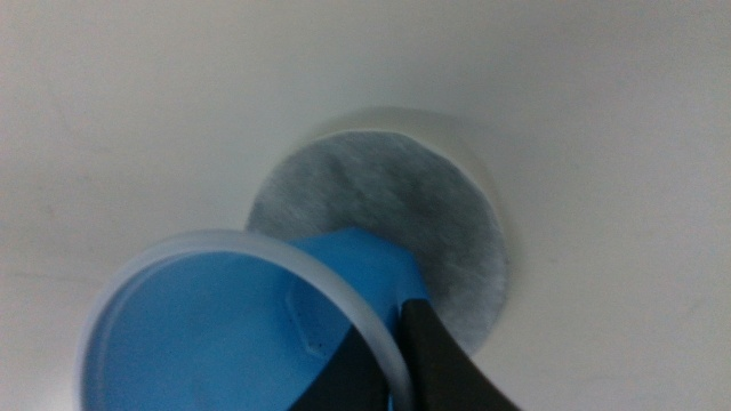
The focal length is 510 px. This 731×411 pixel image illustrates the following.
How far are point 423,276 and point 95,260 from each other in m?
0.125

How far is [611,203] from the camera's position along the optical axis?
0.157 metres

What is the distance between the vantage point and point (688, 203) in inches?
6.01

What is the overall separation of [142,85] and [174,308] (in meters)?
0.079

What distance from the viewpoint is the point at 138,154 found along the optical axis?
0.610 ft

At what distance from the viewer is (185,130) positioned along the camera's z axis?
0.592 ft

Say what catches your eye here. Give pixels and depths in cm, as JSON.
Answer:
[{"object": "cup", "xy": [207, 332], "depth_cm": 16.3}, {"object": "mat", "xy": [423, 217], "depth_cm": 16.0}]

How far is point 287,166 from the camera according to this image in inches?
6.56

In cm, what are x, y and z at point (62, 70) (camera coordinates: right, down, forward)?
(-10.7, -5.0, 18.7)

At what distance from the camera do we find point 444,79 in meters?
0.160

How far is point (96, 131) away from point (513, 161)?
0.480 feet

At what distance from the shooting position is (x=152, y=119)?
182 mm

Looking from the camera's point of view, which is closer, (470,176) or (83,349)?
(470,176)

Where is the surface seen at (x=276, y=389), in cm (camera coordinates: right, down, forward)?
(-2.6, 5.8, 16.4)

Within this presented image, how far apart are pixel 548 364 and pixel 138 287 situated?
5.44 inches

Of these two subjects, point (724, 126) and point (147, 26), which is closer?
point (724, 126)

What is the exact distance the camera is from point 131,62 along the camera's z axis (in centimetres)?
18.0

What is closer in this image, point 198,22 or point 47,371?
point 198,22
